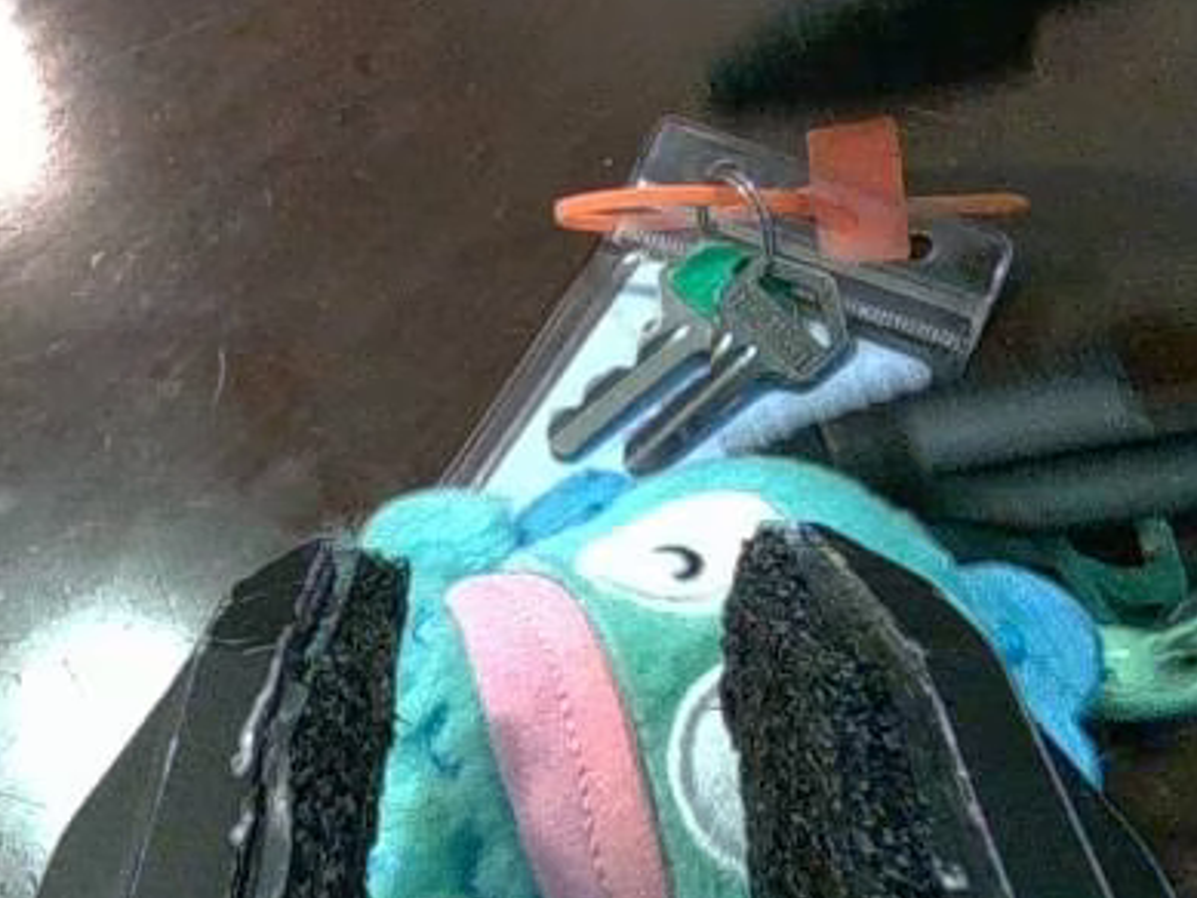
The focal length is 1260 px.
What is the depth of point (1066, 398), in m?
0.161
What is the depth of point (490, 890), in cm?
11.9
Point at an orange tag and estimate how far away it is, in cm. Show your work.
Position in the image: (856, 189)
Endpoints: (814, 197), (903, 187)
Size in pixels = √((903 − 814)² + (197 − 187)²) = 90 px
True size ≈ 1.4 cm
Depth = focal length × true size / size in pixels = 1260 × 1.4 / 90 = 19.6 cm
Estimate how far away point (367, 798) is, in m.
0.091
